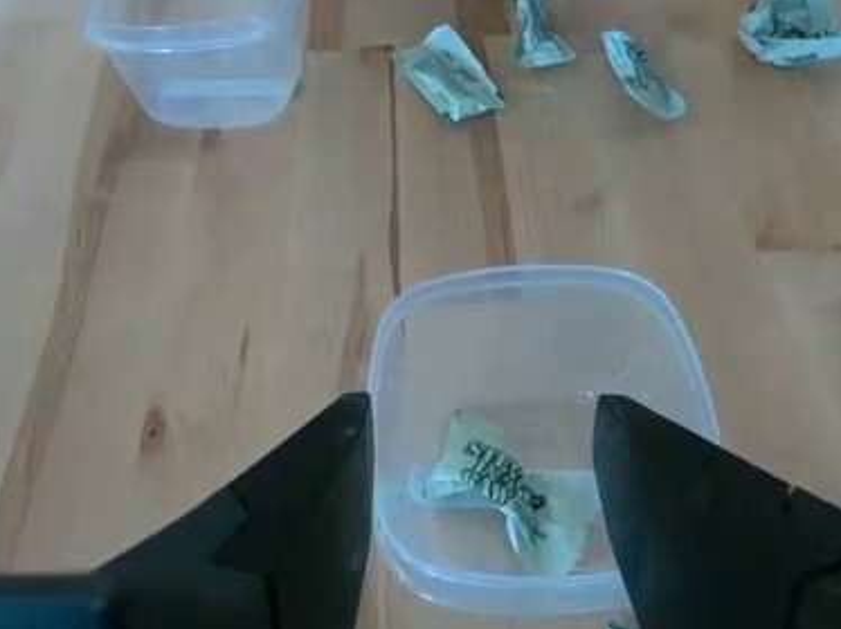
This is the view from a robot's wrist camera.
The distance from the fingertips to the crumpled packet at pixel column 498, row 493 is 4 inches.
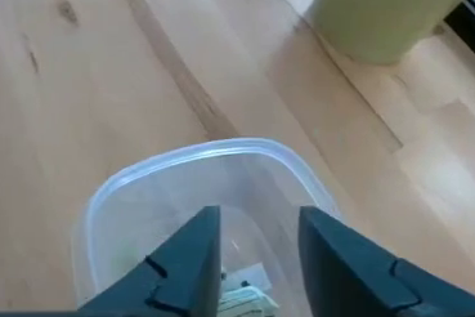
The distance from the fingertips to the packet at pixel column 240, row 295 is 3 inches.
